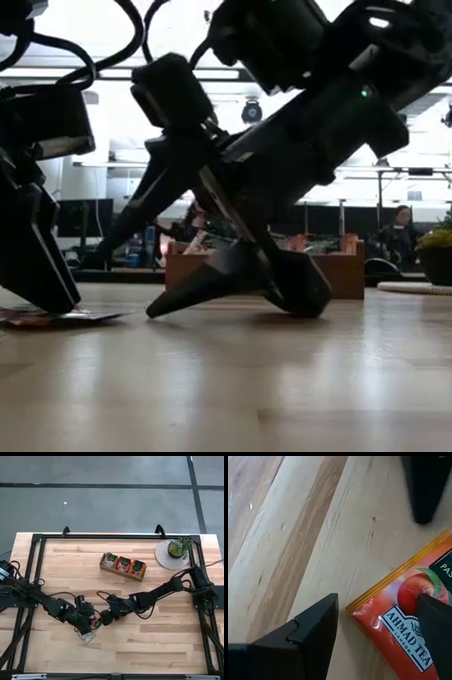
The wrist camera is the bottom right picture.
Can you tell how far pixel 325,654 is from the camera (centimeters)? It's 8.2cm away.
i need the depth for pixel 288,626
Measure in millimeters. That's 71mm.
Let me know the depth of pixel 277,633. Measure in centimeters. I'd say 6.6cm.
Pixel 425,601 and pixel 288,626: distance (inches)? Roughly 2.4in in a straight line.
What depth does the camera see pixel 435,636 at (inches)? Maybe 3.2in.
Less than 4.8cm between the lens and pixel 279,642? no
